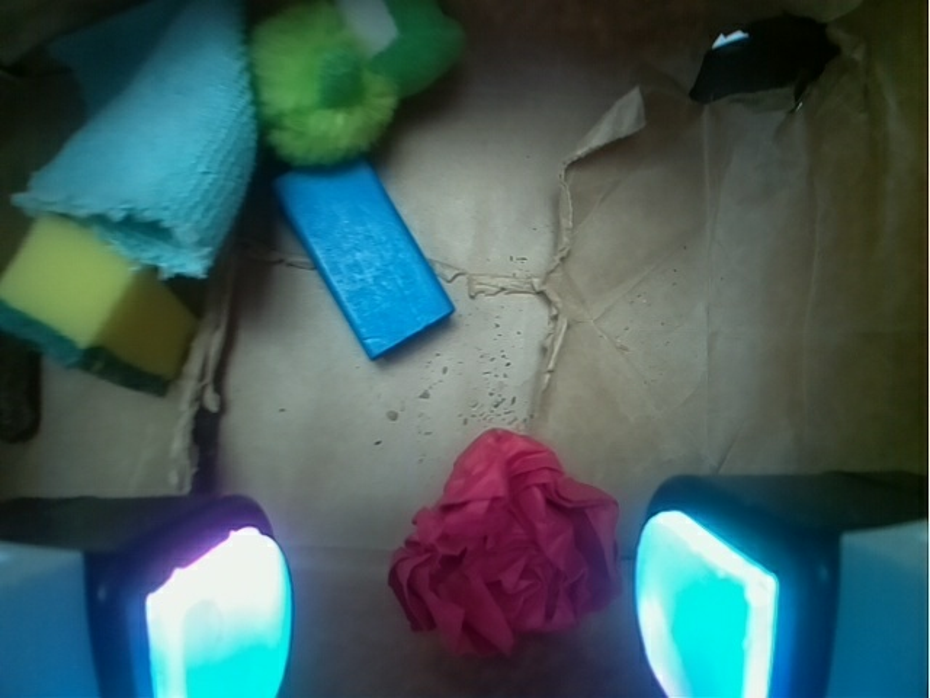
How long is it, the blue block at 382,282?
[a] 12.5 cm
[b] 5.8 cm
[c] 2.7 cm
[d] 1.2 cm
[b] 5.8 cm
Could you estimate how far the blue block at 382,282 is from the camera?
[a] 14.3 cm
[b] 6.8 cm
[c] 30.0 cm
[a] 14.3 cm
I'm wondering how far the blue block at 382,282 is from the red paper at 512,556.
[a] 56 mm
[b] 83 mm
[b] 83 mm
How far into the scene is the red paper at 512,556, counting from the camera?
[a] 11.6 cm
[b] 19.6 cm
[a] 11.6 cm
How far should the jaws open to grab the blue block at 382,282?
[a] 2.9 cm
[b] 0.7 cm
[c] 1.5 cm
[a] 2.9 cm
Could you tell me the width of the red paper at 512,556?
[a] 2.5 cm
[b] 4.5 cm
[b] 4.5 cm
